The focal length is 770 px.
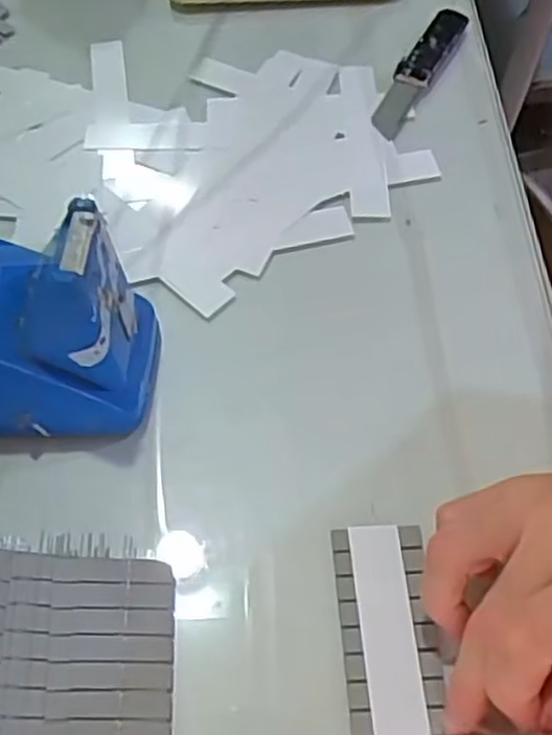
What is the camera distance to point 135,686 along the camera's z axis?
29.9 cm

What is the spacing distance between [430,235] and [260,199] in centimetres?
9.6

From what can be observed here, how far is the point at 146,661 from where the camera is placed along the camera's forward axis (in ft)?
1.00

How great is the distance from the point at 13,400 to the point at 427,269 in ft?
0.75

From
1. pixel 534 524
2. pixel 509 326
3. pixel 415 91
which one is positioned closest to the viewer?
pixel 534 524

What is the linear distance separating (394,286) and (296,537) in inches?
6.01

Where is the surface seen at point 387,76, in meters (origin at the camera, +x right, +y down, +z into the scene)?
(0.069, -0.183, 0.492)

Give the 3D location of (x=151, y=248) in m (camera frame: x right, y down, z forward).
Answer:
(-0.069, -0.066, 0.420)

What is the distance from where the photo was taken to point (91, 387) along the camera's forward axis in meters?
0.34

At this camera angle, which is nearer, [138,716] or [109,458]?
[138,716]

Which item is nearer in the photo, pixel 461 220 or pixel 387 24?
pixel 461 220

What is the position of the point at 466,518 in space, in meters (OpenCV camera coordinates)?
(0.073, 0.058, 0.300)

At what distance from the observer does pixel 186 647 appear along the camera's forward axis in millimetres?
310

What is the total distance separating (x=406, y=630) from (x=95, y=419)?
164 millimetres

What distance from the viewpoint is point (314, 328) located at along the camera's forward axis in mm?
404

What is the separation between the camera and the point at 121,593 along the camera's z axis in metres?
0.32

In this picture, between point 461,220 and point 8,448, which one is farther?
point 461,220

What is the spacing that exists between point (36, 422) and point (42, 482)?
2.9 cm

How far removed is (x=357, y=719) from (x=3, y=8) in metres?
0.50

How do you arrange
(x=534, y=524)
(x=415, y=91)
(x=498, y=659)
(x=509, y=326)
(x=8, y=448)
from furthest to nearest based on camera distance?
(x=415, y=91) > (x=509, y=326) > (x=8, y=448) > (x=534, y=524) > (x=498, y=659)

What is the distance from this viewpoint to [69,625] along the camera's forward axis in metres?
0.30

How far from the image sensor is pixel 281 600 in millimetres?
325

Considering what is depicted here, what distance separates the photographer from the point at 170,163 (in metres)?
0.45
